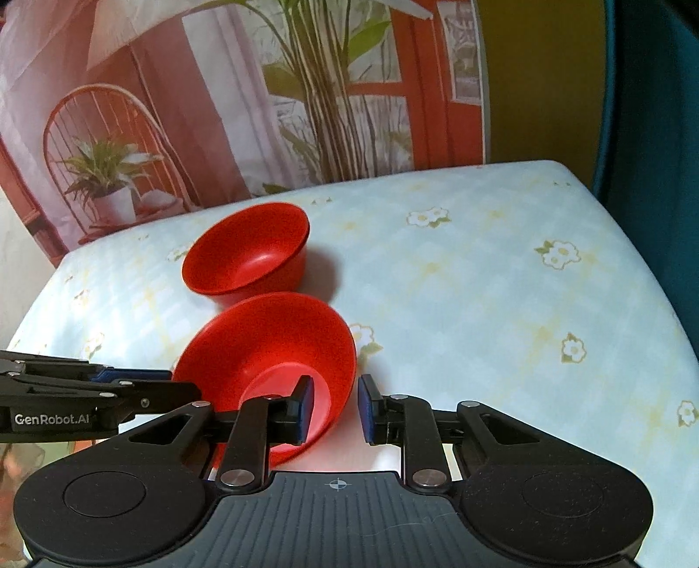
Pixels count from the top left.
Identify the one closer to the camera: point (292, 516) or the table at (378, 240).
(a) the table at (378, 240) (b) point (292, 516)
b
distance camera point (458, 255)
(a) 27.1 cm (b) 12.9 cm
a
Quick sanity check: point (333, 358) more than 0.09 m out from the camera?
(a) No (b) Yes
b
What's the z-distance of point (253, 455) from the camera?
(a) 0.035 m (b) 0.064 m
b
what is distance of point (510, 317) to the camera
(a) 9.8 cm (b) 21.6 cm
b
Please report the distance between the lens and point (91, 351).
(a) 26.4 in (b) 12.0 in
b
